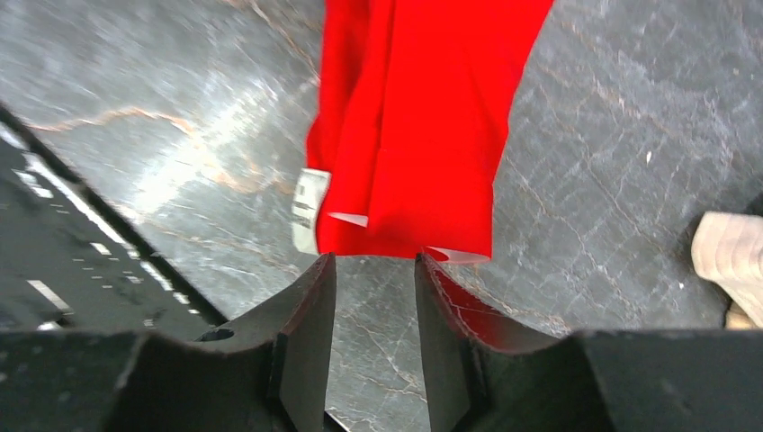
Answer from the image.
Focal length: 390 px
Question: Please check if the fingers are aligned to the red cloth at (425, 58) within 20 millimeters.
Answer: no

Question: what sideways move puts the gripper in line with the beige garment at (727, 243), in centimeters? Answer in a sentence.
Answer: The lateral offset of the beige garment at (727, 243) from the gripper fingertips is 18.0 centimeters to the right.

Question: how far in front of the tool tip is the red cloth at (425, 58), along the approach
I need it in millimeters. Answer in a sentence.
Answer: The remaining forward travel before the fingers are even with the red cloth at (425, 58) is 60 millimeters.

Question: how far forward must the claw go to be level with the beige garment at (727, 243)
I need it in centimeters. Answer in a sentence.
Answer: The beige garment at (727, 243) lies ahead of the gripper tips, along the gripper axis, by 3.3 centimeters.

